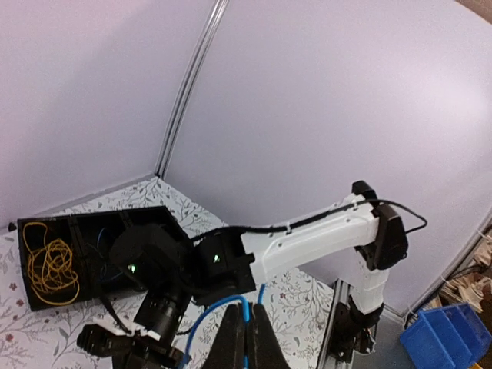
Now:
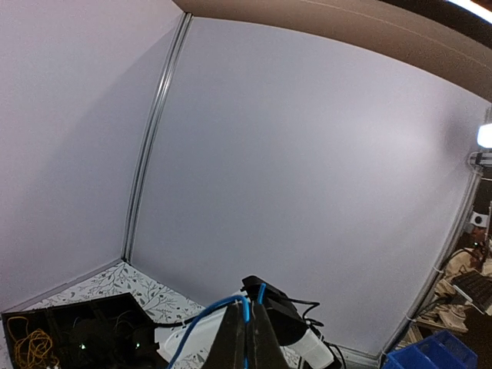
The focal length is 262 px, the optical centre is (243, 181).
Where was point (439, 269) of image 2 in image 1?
[483, 233]
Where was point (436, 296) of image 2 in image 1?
[473, 261]
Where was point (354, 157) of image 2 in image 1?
[421, 95]
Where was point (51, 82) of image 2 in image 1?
out of view
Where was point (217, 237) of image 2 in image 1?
[265, 158]
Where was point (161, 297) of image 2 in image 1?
[195, 216]
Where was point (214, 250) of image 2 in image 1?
[259, 172]
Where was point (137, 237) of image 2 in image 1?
[175, 151]
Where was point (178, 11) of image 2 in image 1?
out of view
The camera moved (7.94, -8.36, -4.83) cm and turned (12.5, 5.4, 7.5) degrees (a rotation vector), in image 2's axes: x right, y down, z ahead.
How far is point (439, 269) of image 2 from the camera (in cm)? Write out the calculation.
In image 1: (483, 233)
Lens distortion: too large to triangulate
Estimated depth ≈ 61.1 cm
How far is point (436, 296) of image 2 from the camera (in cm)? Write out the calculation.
In image 1: (473, 261)
Lens distortion: too large to triangulate
Estimated depth ≈ 61.6 cm
